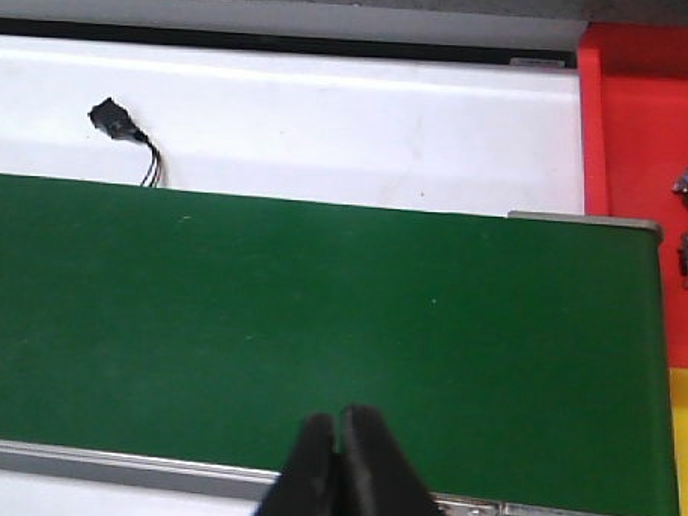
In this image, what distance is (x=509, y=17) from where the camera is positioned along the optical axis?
1.631 ft

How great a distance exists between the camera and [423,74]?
53.0 cm

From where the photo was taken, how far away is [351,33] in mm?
538

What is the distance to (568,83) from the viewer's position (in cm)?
51.7

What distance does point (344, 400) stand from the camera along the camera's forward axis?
1.142 feet

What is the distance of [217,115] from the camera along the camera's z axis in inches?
20.54

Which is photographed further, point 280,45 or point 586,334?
point 280,45

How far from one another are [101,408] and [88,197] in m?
0.124

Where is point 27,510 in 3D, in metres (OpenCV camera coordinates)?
(-0.169, 0.135, 0.395)

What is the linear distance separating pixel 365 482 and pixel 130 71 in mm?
513

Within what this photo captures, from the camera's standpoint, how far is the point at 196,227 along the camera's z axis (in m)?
0.401

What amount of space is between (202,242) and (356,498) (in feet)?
1.053

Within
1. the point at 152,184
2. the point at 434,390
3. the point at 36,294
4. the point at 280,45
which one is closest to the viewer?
the point at 434,390

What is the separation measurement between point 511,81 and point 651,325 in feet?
0.758

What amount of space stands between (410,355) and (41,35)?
1.329 feet

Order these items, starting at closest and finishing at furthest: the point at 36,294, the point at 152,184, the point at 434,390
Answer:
the point at 434,390, the point at 36,294, the point at 152,184

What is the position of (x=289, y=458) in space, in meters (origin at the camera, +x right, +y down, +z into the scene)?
(-0.007, 0.027, 0.097)

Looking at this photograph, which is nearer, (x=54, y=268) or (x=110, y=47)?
(x=54, y=268)

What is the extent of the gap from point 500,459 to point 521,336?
0.202ft

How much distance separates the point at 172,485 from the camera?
0.378 metres

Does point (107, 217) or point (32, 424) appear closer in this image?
point (32, 424)

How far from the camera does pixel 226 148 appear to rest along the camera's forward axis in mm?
506

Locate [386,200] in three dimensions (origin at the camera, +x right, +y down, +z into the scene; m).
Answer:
(0.027, -0.037, 0.477)
